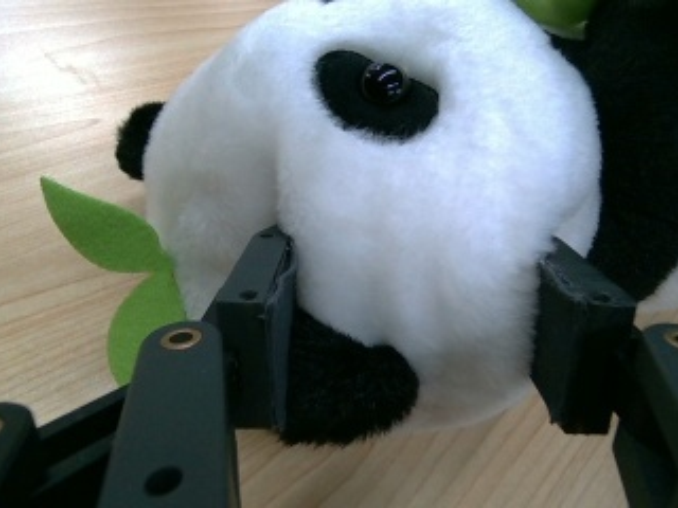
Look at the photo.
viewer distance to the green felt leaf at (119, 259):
15 cm
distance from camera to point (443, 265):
9 cm
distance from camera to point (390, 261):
10 cm
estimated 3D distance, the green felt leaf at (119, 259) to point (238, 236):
6 cm
